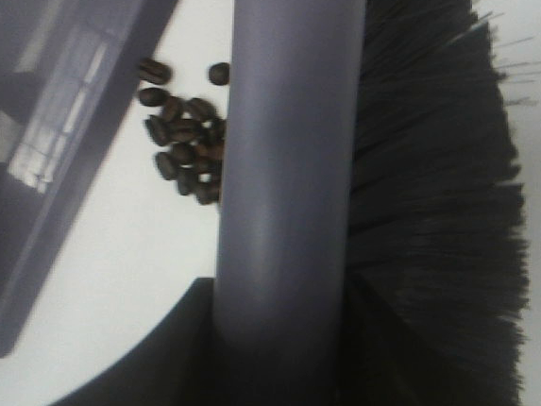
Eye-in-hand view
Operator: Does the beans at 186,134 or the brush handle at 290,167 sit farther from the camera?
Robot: beans
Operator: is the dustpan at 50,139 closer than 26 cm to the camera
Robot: Yep
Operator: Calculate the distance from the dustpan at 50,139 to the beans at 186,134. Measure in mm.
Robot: 49
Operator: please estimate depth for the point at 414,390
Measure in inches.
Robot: 2.8
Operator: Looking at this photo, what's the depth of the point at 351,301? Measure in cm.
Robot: 10.3
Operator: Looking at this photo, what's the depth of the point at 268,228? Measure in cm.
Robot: 9.4
